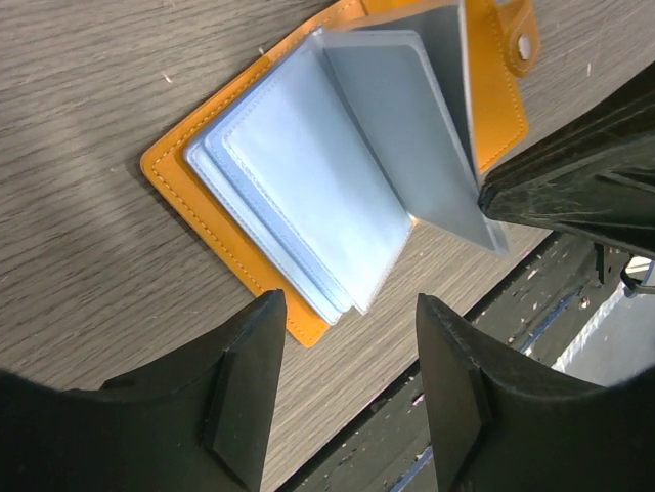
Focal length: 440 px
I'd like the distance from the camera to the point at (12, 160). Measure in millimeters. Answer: 122 mm
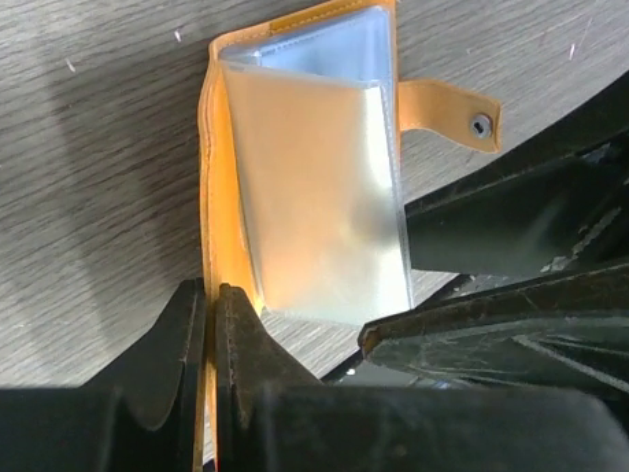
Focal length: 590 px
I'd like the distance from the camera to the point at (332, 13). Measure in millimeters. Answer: 206 mm
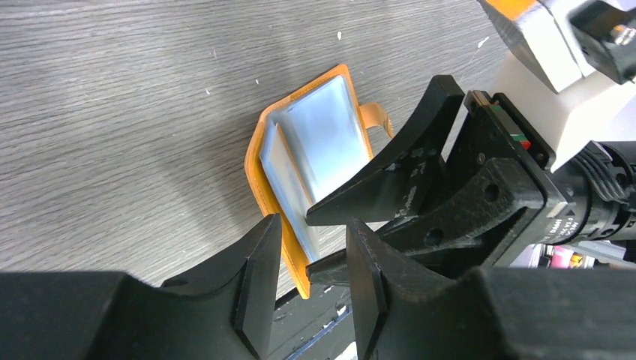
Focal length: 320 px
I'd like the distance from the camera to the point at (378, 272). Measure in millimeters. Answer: 79 mm
